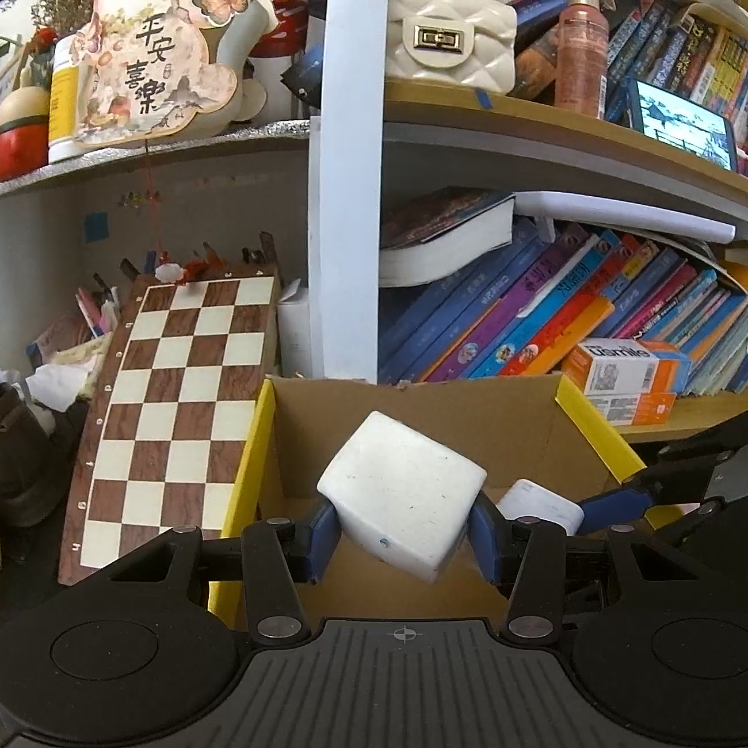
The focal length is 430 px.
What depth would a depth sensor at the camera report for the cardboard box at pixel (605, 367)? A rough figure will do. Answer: 38 cm
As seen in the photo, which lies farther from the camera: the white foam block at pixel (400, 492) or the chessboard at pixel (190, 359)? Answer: the chessboard
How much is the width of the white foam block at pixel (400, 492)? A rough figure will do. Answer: 5 cm
